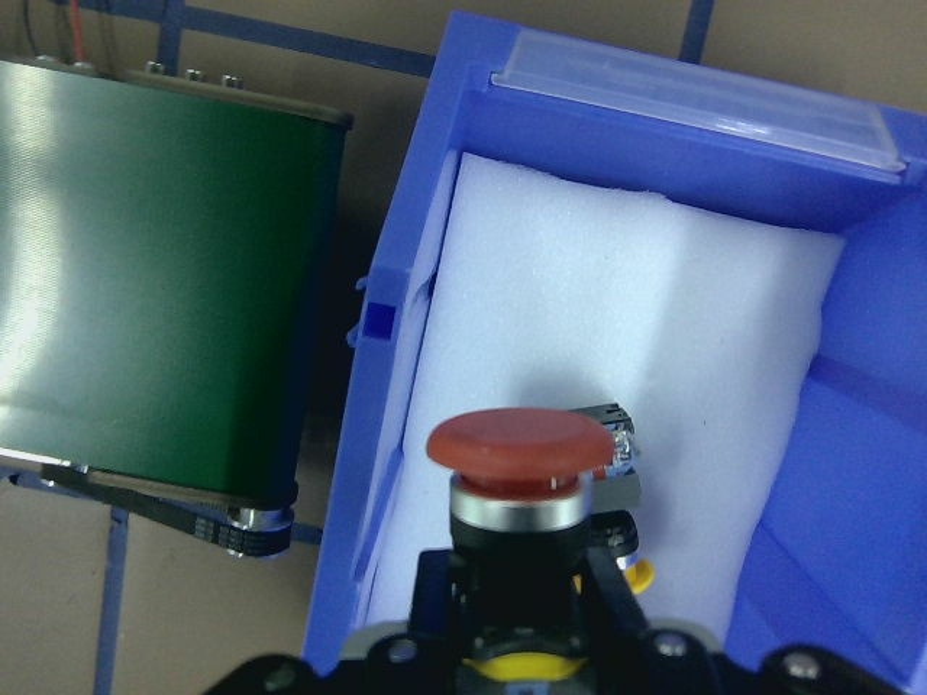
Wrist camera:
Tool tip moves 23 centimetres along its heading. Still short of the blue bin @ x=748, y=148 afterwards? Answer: No.
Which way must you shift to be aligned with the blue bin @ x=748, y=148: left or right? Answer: Right.
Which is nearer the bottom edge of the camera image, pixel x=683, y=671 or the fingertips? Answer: Pixel x=683, y=671.
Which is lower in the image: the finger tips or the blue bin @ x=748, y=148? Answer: The finger tips.
